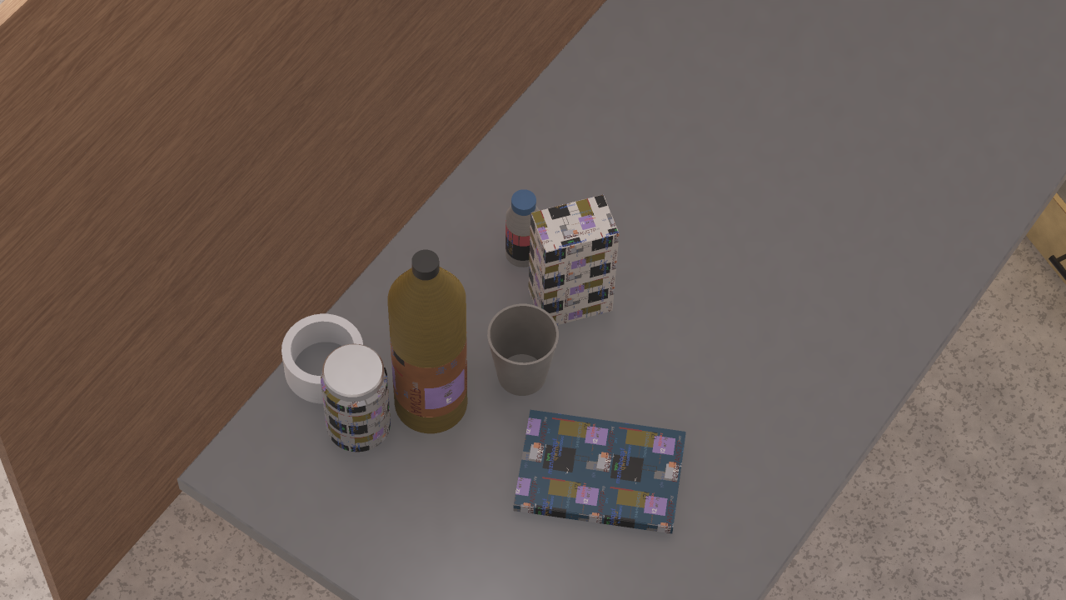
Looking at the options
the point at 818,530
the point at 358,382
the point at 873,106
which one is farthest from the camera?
the point at 818,530

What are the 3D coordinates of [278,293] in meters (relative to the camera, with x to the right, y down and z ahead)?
(-0.388, -0.010, 3.553)

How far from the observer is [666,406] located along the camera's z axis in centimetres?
280.4

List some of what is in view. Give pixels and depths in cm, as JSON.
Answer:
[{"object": "book", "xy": [600, 472], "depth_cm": 273.8}, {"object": "box", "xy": [573, 259], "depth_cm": 274.4}]

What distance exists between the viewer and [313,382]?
2.76 metres

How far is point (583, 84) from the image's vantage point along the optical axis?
305.9 centimetres

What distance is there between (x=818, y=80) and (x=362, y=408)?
0.81 meters

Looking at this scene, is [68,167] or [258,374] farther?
[258,374]

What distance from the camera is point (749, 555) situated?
2701 millimetres

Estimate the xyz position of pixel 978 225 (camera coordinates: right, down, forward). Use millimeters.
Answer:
(564, -94, 2951)

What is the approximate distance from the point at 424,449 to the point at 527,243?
0.955 ft

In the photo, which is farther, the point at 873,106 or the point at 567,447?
the point at 873,106

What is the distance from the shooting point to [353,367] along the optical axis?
8.761 feet

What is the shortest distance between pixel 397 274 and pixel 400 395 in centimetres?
21.8

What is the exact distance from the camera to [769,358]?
111.89 inches

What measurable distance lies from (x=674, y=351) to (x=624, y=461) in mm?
174

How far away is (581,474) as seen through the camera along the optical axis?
8.974 feet

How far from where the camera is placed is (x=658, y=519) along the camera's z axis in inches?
106.53
